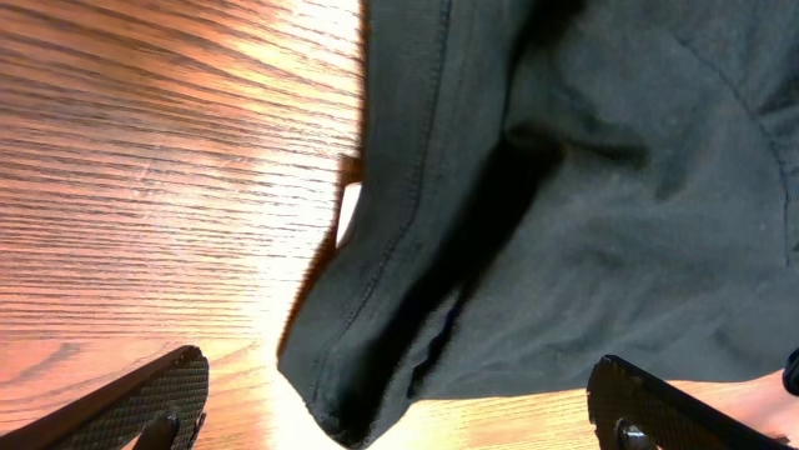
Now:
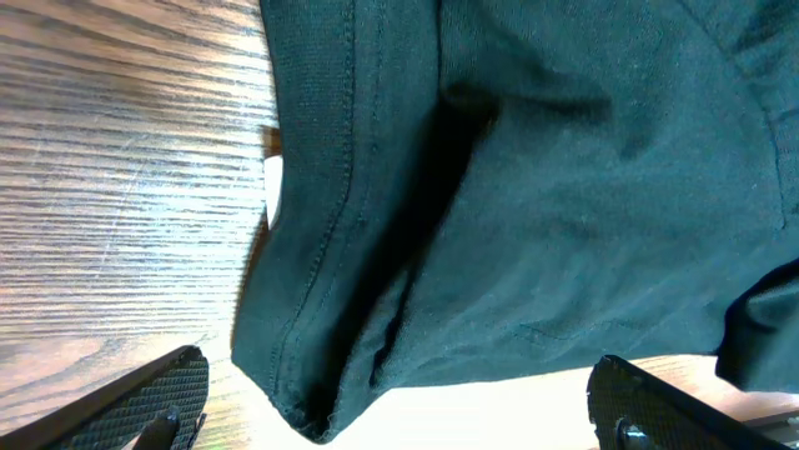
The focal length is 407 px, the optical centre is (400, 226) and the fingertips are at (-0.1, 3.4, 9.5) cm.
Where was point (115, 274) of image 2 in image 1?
[186, 281]
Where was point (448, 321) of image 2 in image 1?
[491, 338]
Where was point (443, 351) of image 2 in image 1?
[479, 366]
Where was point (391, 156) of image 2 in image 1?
[453, 187]
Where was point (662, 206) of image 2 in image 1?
[681, 241]
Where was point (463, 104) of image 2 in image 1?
[524, 144]
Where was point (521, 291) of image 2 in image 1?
[555, 313]
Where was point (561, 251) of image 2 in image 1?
[591, 278]
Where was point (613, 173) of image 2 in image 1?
[646, 211]
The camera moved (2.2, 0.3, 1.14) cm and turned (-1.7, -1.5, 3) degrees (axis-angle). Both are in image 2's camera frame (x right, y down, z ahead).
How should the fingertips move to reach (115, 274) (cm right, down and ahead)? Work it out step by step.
Same point in image 1: (186, 281)
Lens distortion: small
With the camera's turn undone = (186, 281) rotated by (1.7, 1.5, -3) degrees = (203, 279)
Shift in x = 203 - 115 = 88 px
Pixels from centre = 203 - 400 = -197 px
Depth = (focal length × move right - pixels from centre × move ahead) / shift = (407 × 2.2 - (-197) × 1.14) / 88 = (895.4 - (-224.58)) / 88 = 1119.98 / 88 = 12.7 cm
Right of the camera = (x - centre x) × depth / focal length = (115 - 400) × 12.7 / 407 = -8.9 cm
Down from the camera = (y - centre y) × depth / focal length = (274 - 226) × 12.7 / 407 = 1.5 cm
From the fingertips = (right, down, depth) - fingertips = (-8.9, 1.5, 12.7) - (-0.1, 3.4, 9.5) = (-8.8, -1.9, 3.2) cm
Between the fingers? no
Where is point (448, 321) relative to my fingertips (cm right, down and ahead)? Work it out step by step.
Same point in image 1: (491, 338)
Lens distortion: small
With the camera's turn undone = (491, 338) rotated by (1.7, 1.5, -3) degrees = (507, 321)
Shift in x = 507 - 448 = 59 px
Pixels from centre = 507 - 400 = 107 px
Depth = (focal length × move right - pixels from centre × move ahead) / shift = (407 × 2.2 - 107 × 1.14) / 59 = (895.4 - 121.98) / 59 = 773.42 / 59 = 13.1 cm
Right of the camera = (x - centre x) × depth / focal length = (448 - 400) × 13.1 / 407 = 1.5 cm
Down from the camera = (y - centre y) × depth / focal length = (321 - 226) × 13.1 / 407 = 3.1 cm
From the fingertips = (right, down, depth) - fingertips = (1.5, 3.1, 13.1) - (-0.1, 3.4, 9.5) = (1.6, -0.3, 3.6) cm
Between the fingers? no
